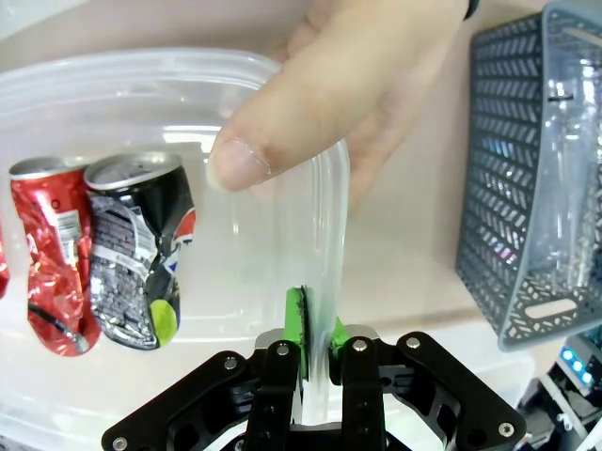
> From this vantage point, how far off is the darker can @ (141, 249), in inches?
roughly 6.0 in
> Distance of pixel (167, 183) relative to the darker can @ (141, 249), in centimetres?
roughly 3.4 cm
